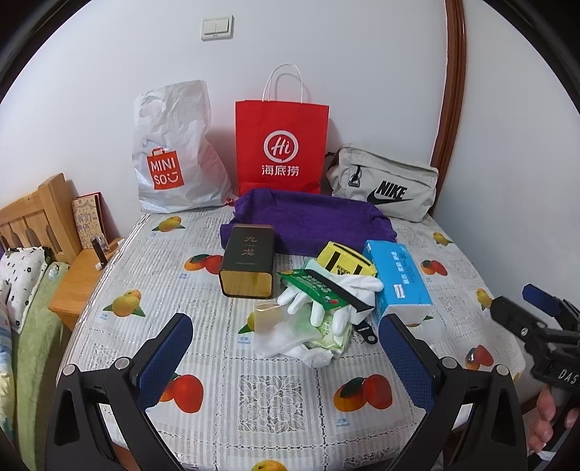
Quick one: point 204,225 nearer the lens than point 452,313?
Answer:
No
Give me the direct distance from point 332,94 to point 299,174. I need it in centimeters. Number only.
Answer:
28.9
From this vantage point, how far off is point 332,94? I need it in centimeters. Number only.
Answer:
53.0
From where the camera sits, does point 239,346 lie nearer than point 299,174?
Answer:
Yes
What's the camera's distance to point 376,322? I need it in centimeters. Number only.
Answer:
31.9
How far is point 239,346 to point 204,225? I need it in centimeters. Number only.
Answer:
31.2
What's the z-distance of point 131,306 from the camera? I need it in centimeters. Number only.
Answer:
30.0
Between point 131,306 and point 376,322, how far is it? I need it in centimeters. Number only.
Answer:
40.4
